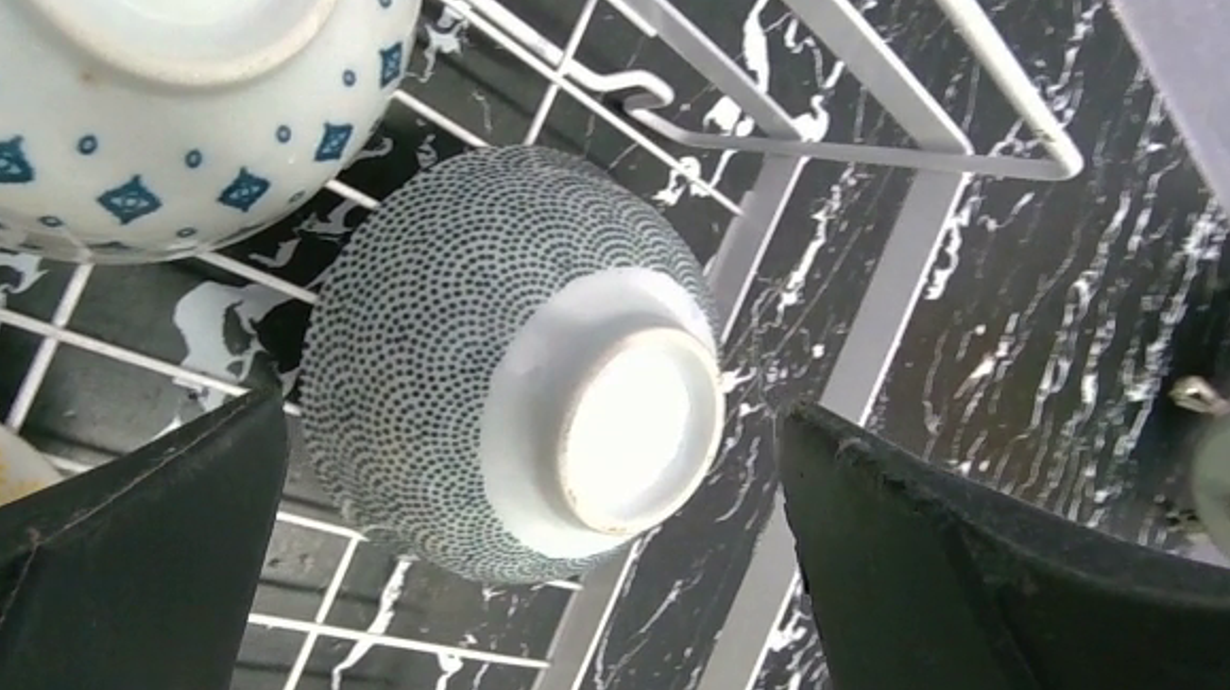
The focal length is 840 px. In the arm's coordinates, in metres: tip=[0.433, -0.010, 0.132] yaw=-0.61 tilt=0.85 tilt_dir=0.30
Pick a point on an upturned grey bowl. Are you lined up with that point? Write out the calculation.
Upturned grey bowl: at (493, 366)
Spot straight below the gripper: (448, 368)
Gap right in the picture ≈ 0.009 m
Gap up in the picture ≈ 0.000 m
Picture right, in the arm's axes = (cos(yaw), sin(yaw)) = (cos(-0.61), sin(-0.61)) = (0.820, -0.573)
Picture up, in the arm's axes = (-sin(yaw), cos(yaw)) = (0.573, 0.820)
Move = gap right × picture right + gap up × picture up = 0.009 × (0.820, -0.573) + 0.000 × (0.573, 0.820) = (0.007, -0.005) m
New position = tip + move = (0.433, -0.010) + (0.007, -0.005) = (0.440, -0.015) m
Distance to move = √(0.007² + (-0.005)²) = 0.009 m
Lined up (within 0.02 m)? 0.009 < 0.02, so yes
